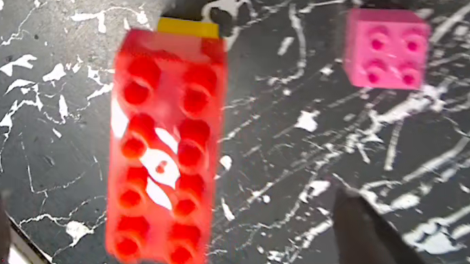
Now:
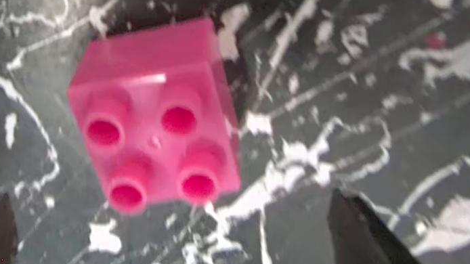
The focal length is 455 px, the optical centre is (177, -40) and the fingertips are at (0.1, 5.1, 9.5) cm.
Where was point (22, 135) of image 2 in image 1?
[290, 49]
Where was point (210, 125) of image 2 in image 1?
[420, 51]
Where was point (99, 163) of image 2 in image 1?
[366, 58]
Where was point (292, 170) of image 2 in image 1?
[423, 100]
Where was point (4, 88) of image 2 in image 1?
[293, 22]
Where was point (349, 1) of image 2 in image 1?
out of view
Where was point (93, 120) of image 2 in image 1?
[373, 38]
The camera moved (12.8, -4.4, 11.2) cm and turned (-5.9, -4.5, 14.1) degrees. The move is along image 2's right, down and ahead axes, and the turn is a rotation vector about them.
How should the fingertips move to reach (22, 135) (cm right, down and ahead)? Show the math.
Same point in image 1: (290, 49)
Lens distortion: small
Without the rotation = (290, 49) rotated by (5.9, 4.5, -14.1) degrees = (340, -32)
Shift in x = 340 - 22 = 318 px
Pixels from centre = 340 - 177 = 163 px
Depth = (focal length * move right - pixels from centre * move ahead) / shift = (455 * 12.8 - 163 * 11.2) / 318 = (5824 - 1825.6) / 318 = 3998.4 / 318 = 12.6 cm
Right of the camera: about -4.3 cm
Down from the camera: about 4.5 cm
From the fingertips = (right, down, depth) - fingertips = (-4.3, 4.5, 12.6) - (0.1, 5.1, 9.5) = (-4.4, -0.6, 3.1) cm
Between the fingers? no
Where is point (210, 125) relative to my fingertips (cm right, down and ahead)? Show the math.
Same point in image 1: (420, 51)
Lens distortion: small
Without the rotation = (420, 51) rotated by (5.9, 4.5, -14.1) degrees = (475, -62)
Shift in x = 475 - 210 = 265 px
Pixels from centre = 475 - 177 = 298 px
Depth = (focal length * move right - pixels from centre * move ahead) / shift = (455 * 12.8 - 298 * 11.2) / 265 = (5824 - 3337.6) / 265 = 2486.4 / 265 = 9.4 cm
Right of the camera: about 0.7 cm
Down from the camera: about 3.2 cm
From the fingertips = (right, down, depth) - fingertips = (0.7, 3.2, 9.4) - (0.1, 5.1, 9.5) = (0.6, -1.9, -0.1) cm
Between the fingers? maybe
